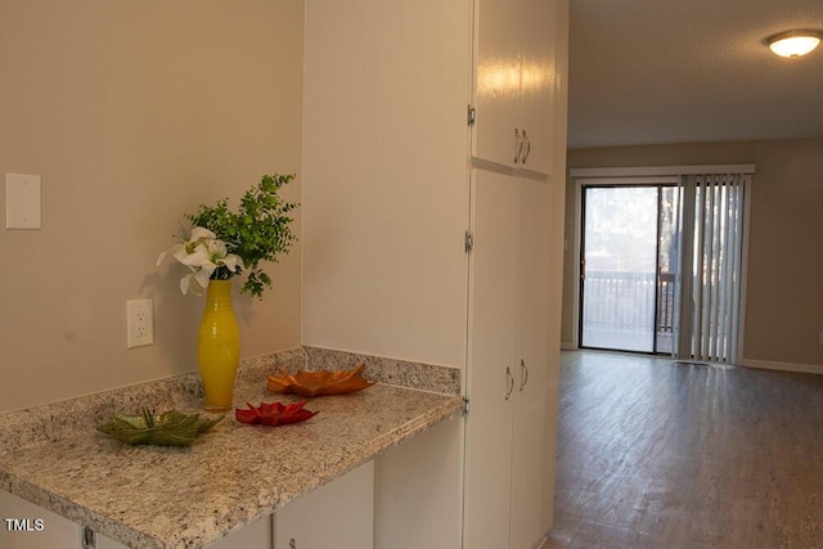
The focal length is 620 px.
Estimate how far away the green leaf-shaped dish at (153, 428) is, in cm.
136.9
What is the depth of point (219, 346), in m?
1.59
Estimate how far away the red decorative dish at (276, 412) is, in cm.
152.6
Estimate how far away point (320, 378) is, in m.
1.84
